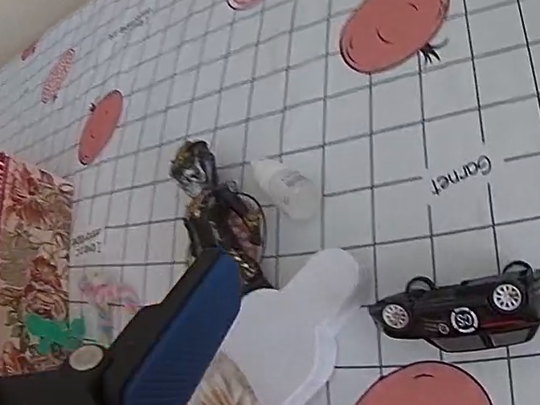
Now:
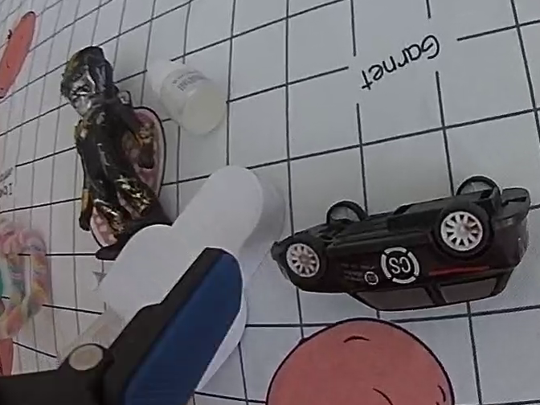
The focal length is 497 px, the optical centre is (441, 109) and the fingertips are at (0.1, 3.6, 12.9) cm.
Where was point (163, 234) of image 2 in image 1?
[274, 297]
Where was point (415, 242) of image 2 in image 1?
[475, 304]
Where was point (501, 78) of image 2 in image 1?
[536, 190]
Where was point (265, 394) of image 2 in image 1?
out of view
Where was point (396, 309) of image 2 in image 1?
[458, 351]
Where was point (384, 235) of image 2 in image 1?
[453, 299]
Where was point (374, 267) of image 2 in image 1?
[446, 321]
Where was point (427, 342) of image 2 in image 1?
[477, 378]
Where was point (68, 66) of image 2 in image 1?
[177, 153]
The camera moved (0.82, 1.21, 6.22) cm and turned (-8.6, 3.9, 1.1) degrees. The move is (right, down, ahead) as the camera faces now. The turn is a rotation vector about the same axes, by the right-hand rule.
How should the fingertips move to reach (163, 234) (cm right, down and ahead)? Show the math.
In image 1: (274, 297)
Lens distortion: too large to triangulate
Depth ≈ 15.3 cm
Right of the camera ≈ -9.9 cm
Down from the camera ≈ 4.5 cm
From the fingertips = (right, down, depth) − fingertips = (-9.9, 4.5, 15.3) − (0.1, 3.6, 12.9) = (-10.0, 0.9, 2.4) cm
Would the fingertips close on that exact spot? no
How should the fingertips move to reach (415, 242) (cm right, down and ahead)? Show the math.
In image 1: (475, 304)
Lens distortion: too large to triangulate
Depth ≈ 11.0 cm
Right of the camera = (x − centre x) × depth / focal length = (415 − 441) × 11.0 / 497 = -0.6 cm
Down from the camera = (y − centre y) × depth / focal length = (242 − 109) × 11.0 / 497 = 2.9 cm
From the fingertips = (right, down, depth) − fingertips = (-0.6, 2.9, 11.0) − (0.1, 3.6, 12.9) = (-0.7, -0.7, -1.9) cm
Would the fingertips close on that exact spot? maybe
